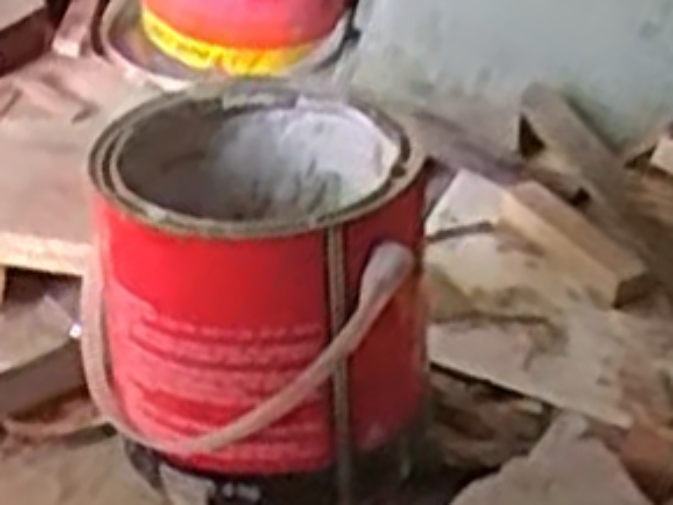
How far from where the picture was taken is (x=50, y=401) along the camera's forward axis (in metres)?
0.861

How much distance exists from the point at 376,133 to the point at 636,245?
0.275 m

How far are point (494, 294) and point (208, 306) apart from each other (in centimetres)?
28.2

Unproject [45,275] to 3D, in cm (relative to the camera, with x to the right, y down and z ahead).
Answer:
(-15.5, 1.3, 90.9)

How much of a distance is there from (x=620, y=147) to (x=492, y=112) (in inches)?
3.82

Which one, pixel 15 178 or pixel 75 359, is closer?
pixel 75 359

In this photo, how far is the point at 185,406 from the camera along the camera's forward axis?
76.6 cm

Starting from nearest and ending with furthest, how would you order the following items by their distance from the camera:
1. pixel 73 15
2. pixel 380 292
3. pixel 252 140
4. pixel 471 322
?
pixel 380 292
pixel 252 140
pixel 471 322
pixel 73 15

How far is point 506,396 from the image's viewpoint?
3.048ft

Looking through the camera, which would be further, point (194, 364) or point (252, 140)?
point (252, 140)

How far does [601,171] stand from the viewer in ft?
3.506

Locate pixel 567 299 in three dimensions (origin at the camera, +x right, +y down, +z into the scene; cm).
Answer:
(13.1, 2.6, 100.7)

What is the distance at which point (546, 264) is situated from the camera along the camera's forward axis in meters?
1.039

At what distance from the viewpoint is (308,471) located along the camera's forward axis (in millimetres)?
797

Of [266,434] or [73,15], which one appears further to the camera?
[73,15]

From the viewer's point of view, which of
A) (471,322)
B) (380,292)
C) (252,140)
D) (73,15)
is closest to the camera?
(380,292)

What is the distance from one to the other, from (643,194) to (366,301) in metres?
0.386

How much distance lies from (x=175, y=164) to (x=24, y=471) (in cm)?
17.1

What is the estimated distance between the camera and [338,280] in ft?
2.417

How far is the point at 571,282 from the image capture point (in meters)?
1.030

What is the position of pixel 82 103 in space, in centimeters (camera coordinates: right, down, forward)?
(-16.1, -9.5, 107.9)

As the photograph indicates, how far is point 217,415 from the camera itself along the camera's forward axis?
30.01 inches

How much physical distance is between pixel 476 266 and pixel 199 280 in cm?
31.4
